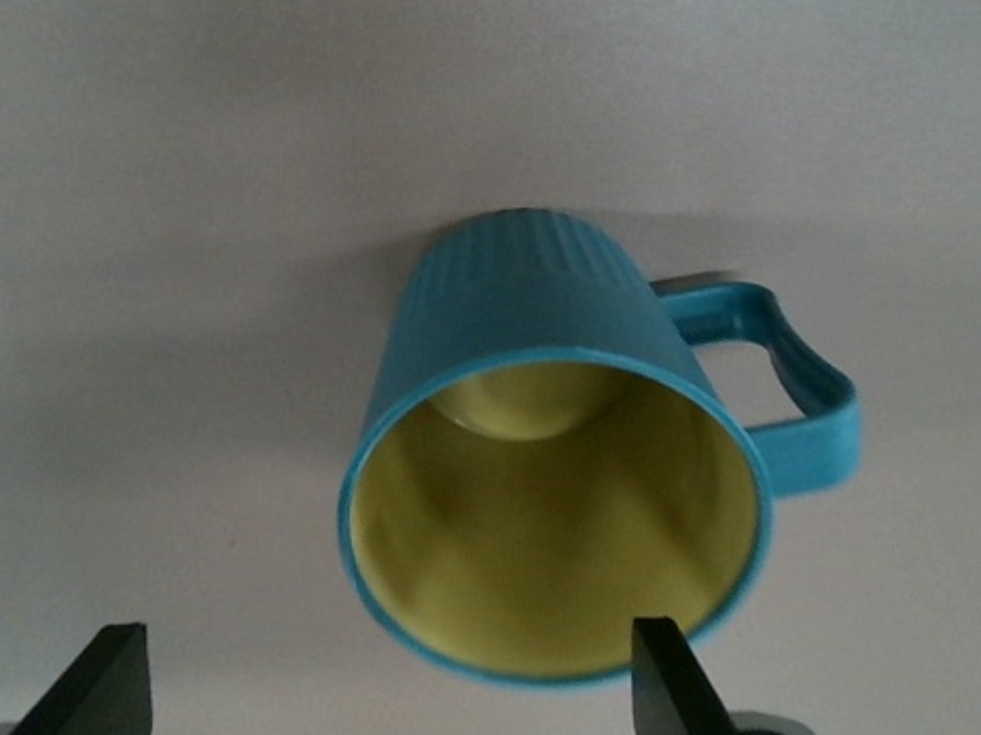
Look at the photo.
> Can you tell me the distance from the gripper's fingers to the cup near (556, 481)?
8.1 cm
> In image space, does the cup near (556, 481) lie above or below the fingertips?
above
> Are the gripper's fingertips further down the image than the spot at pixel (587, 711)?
no
